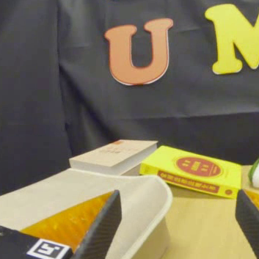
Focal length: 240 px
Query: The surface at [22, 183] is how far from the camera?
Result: 1.051 m
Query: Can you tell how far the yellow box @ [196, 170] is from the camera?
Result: 0.592 m
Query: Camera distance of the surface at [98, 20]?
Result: 1.057 m
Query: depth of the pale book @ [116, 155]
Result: 0.693 m
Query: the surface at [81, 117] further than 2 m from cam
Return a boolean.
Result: False
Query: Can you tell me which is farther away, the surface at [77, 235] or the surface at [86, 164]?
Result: The surface at [86, 164]
